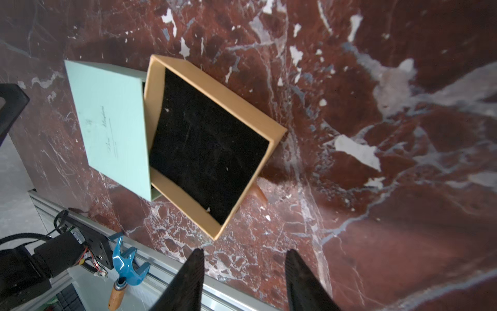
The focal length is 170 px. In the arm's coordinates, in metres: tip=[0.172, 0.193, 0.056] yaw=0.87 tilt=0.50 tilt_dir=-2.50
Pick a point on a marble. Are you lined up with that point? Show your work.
Marble: at (375, 77)
Going straight down, the gripper lands at: (273, 205)
Gap right in the picture ≈ 0.047 m
Gap up in the picture ≈ 0.085 m
Picture right, in the arm's axes = (cos(yaw), sin(yaw)) = (cos(0.87), sin(0.87)) = (0.645, 0.764)
Picture up, in the arm's axes = (-sin(yaw), cos(yaw)) = (-0.764, 0.645)
Move = gap right · picture right + gap up · picture up = 0.047 · (0.645, 0.764) + 0.085 · (-0.764, 0.645) = (-0.035, 0.091) m
Target = tip + move = (0.172, 0.193) + (-0.035, 0.091) = (0.137, 0.284) m
Length of the move = √((-0.035)² + 0.091²) = 0.097 m
Lined up (within 0.02 m)? 0.097 ≥ 0.02, so no
